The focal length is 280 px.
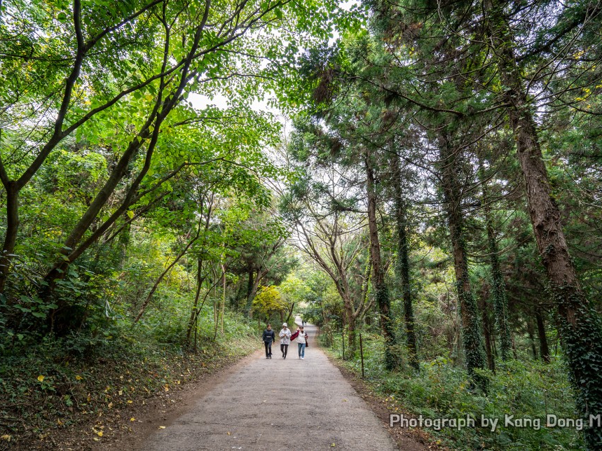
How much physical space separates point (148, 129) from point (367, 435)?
22.7 feet

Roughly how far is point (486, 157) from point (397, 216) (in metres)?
3.59

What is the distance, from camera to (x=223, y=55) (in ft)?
19.8

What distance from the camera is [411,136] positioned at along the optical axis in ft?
26.0

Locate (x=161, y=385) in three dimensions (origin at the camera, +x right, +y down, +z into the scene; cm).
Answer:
(-320, 369, 648)

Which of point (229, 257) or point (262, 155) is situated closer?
point (262, 155)

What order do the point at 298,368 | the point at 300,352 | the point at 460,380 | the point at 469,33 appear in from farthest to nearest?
1. the point at 300,352
2. the point at 298,368
3. the point at 460,380
4. the point at 469,33

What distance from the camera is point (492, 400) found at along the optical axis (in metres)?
5.72

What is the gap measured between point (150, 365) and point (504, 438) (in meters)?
7.43

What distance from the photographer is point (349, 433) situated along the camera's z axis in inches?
175

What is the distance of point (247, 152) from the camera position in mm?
7370

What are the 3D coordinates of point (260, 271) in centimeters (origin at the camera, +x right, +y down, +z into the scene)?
(-316, 360, 2190)

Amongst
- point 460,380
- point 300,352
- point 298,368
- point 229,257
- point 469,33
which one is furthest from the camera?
point 229,257

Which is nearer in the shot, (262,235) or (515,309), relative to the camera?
(262,235)

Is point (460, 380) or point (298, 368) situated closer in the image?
point (460, 380)

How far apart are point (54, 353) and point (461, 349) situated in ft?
74.9

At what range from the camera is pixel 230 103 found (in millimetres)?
7302

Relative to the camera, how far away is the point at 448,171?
7.66 meters

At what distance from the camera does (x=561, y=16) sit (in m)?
4.52

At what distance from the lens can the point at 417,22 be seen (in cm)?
644

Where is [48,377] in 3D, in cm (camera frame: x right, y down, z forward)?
(-386, 233, 435)

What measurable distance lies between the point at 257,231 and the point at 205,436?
5019mm

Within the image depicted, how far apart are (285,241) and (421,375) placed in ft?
38.1
